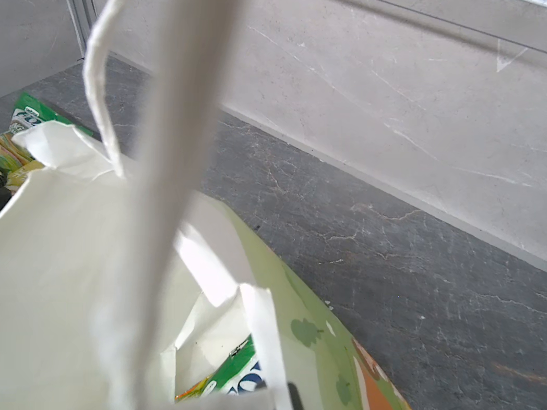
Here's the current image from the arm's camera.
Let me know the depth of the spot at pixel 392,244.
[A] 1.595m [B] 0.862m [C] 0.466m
C
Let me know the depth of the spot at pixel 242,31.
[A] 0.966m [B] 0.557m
B
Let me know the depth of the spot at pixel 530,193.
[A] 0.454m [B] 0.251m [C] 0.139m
A
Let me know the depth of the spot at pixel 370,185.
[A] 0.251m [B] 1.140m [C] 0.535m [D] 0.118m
C
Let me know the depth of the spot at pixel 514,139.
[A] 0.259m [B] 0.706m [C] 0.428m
C
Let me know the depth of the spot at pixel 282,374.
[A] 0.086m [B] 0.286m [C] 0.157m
A
